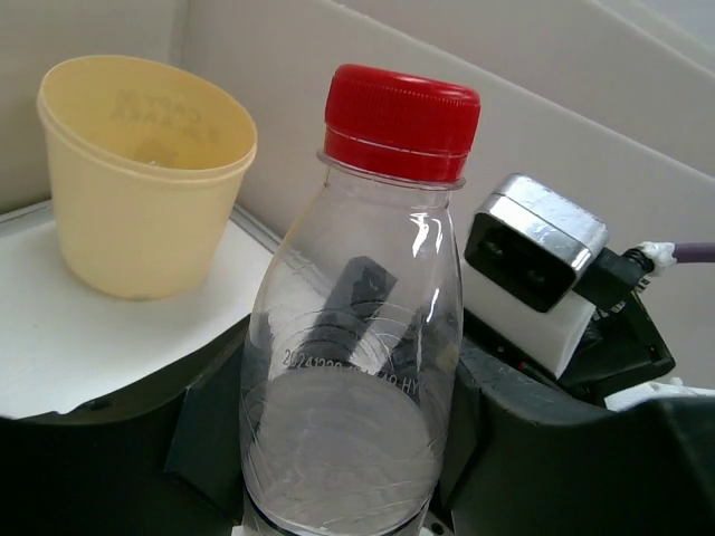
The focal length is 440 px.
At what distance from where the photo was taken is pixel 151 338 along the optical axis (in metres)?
0.579

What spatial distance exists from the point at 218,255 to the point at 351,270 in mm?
676

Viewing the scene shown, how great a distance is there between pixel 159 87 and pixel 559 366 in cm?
62.2

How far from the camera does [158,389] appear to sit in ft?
0.275

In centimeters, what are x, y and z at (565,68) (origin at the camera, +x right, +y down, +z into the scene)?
(26.2, -26.3, 55.2)

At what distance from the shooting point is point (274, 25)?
2.110 ft

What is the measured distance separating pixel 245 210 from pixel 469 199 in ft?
1.434

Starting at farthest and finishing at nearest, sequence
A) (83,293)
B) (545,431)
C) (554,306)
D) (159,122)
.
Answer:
1. (159,122)
2. (83,293)
3. (554,306)
4. (545,431)

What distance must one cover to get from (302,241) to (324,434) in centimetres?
4.3

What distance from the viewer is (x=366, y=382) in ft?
0.301

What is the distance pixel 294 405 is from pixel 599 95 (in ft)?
2.015

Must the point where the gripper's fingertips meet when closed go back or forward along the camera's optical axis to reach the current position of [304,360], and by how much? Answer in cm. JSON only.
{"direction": "back", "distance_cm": 5.5}

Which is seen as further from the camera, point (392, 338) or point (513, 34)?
point (513, 34)

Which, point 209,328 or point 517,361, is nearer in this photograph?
point 517,361

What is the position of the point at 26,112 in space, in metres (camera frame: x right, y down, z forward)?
(-0.440, -0.214, 0.570)

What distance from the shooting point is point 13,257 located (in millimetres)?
571

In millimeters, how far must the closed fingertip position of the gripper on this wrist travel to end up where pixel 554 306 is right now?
79

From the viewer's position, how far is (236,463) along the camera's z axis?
0.349ft

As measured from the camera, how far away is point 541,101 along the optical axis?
54.5cm

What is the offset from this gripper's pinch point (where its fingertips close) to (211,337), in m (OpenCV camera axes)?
(-0.206, 0.074, 0.471)

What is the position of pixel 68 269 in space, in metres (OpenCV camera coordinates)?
(-0.400, -0.006, 0.593)

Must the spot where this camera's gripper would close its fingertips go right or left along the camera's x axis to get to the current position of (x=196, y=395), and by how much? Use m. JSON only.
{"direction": "left", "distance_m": 0.026}

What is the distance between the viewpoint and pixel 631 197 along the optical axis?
0.549 metres

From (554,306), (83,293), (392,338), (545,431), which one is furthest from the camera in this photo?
(83,293)

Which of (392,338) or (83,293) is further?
(83,293)

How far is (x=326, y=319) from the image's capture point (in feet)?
0.308
